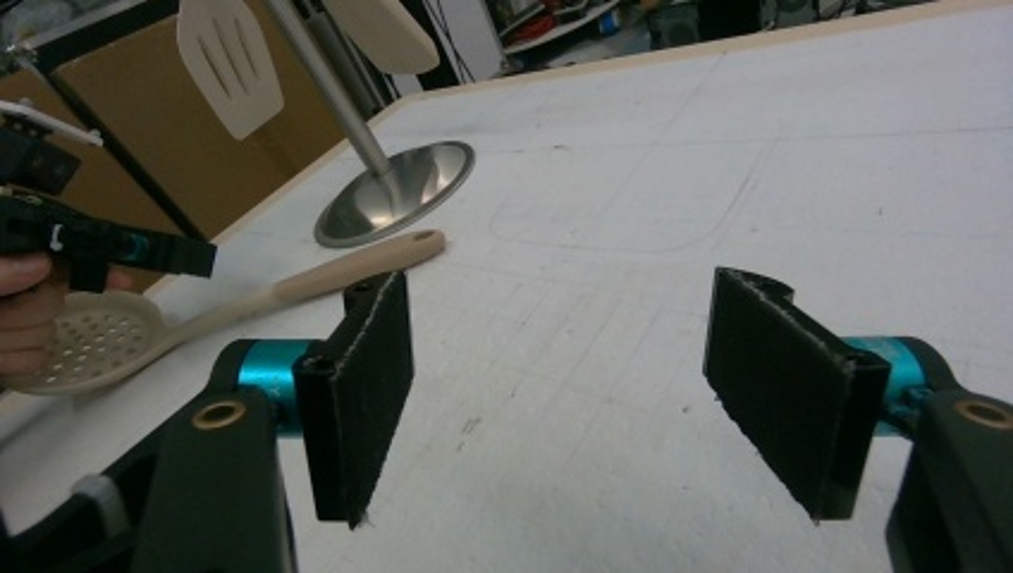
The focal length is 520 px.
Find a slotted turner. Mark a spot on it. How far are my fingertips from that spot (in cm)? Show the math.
Where the fingertips would meet: pixel (548, 315), depth ≈ 11.2 cm
Slotted turner: pixel (220, 37), depth ≈ 36.5 cm
Ahead = object depth − fingertip depth = 36.5 − 11.2 = 25.3 cm
Right of the fingertips ≈ -21.2 cm
Down from the fingertips ≈ -18.3 cm
Distance = √(ahead² + right² + down²) = √(25.3² + (-21.2)² + (-18.3)²) = 37.7 cm
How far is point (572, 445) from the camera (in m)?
0.183
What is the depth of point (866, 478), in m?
0.139
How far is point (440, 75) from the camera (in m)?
1.489
